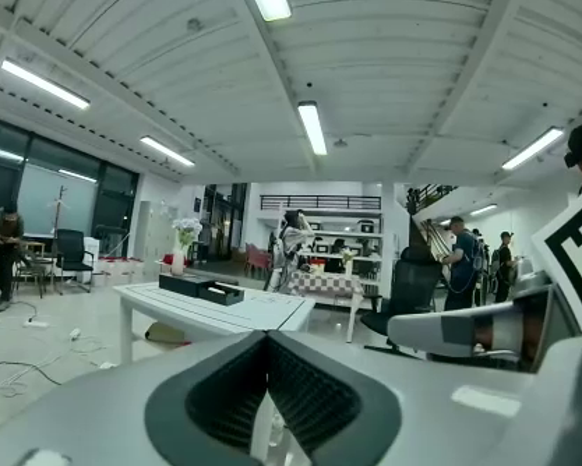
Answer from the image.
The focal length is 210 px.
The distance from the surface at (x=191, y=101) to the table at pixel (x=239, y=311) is 115 in.
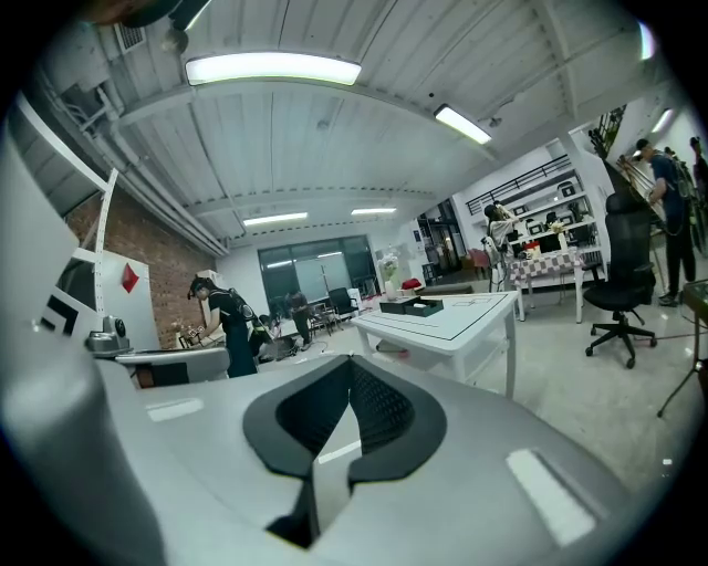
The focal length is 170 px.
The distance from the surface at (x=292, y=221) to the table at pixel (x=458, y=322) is 169 in.
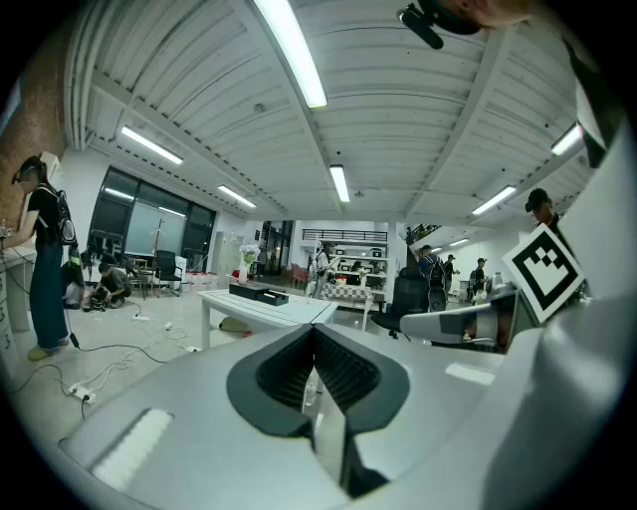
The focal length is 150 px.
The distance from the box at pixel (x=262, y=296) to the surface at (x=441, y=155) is 118 in.
